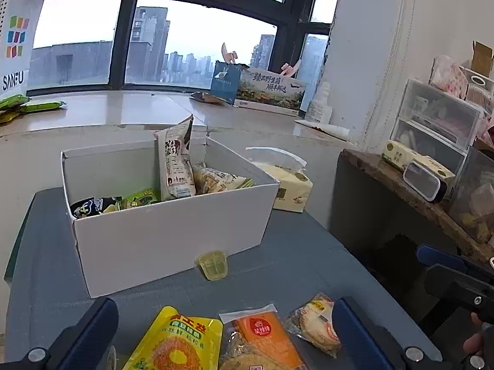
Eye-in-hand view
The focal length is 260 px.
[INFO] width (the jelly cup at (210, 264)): 4 cm
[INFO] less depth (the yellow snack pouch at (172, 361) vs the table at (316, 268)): The yellow snack pouch
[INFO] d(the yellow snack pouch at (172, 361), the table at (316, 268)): 29 cm
